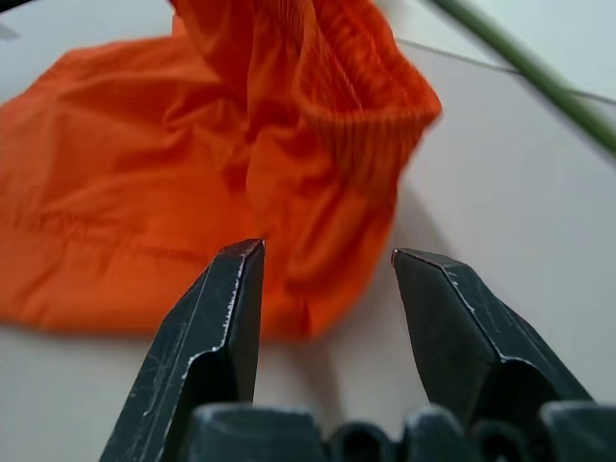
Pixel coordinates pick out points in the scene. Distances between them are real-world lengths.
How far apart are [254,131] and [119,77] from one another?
0.422 ft

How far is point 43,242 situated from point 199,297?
168 millimetres

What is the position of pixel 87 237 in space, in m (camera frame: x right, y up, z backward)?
(-0.109, -0.004, -0.191)

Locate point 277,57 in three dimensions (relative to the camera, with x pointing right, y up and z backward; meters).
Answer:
(-0.011, 0.074, -0.162)

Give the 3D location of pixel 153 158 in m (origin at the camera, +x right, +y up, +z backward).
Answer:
(-0.088, 0.042, -0.223)

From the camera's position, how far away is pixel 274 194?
14.9 cm

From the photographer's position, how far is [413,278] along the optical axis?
8.9 centimetres

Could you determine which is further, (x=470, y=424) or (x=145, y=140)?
(x=145, y=140)

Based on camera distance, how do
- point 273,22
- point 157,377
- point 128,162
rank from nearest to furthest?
1. point 157,377
2. point 273,22
3. point 128,162

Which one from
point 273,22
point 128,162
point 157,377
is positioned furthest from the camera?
point 128,162

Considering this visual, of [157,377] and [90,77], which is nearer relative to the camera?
[157,377]

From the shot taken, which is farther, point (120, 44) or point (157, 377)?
point (120, 44)

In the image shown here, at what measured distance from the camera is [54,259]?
0.18 m

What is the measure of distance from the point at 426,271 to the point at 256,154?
0.11 meters

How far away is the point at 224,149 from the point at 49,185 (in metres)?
0.10

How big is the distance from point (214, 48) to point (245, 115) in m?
0.04

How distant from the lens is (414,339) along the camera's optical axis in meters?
0.09

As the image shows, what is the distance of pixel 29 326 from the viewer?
171 mm

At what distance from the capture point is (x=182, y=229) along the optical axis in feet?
0.62

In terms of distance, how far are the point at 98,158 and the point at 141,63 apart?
3.51 inches

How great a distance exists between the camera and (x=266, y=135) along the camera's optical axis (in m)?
0.17

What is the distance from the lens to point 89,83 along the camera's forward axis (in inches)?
9.81

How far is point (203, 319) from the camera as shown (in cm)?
6.3
